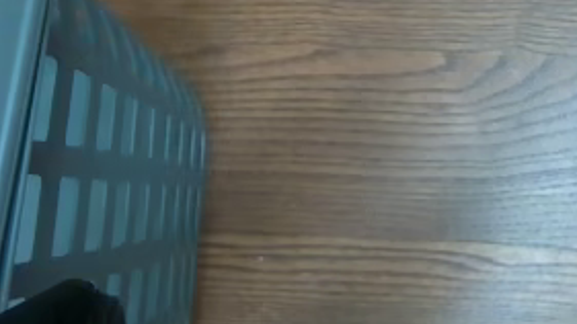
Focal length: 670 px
Of the point at (x=107, y=56) and the point at (x=514, y=81), the one with the larger depth is the point at (x=514, y=81).
The distance from the camera to the point at (x=286, y=314) is 434 millimetres.
From the look of it, the point at (x=315, y=97) is 440 millimetres from the camera.
The point at (x=428, y=275) sits 416 millimetres from the camera.
